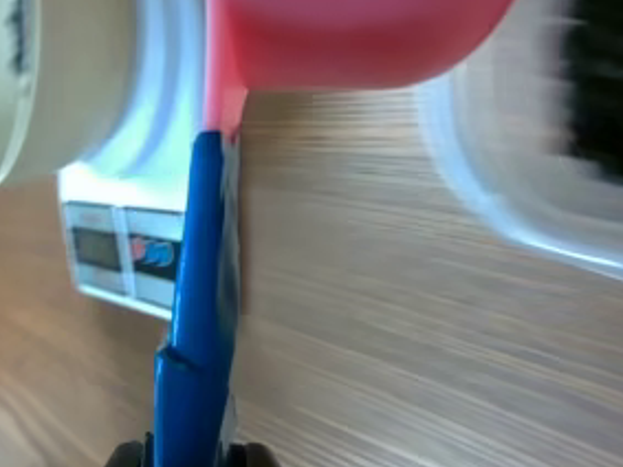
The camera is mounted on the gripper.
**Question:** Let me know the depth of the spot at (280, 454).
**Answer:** ~35.3 centimetres

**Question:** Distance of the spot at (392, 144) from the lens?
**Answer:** ~28.3 centimetres

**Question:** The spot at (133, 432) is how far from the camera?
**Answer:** ~46.2 centimetres

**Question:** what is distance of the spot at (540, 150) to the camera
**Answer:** ~20.6 centimetres

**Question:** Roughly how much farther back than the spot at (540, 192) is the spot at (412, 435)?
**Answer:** ~10.9 centimetres

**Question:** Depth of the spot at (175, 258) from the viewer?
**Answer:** ~36.4 centimetres

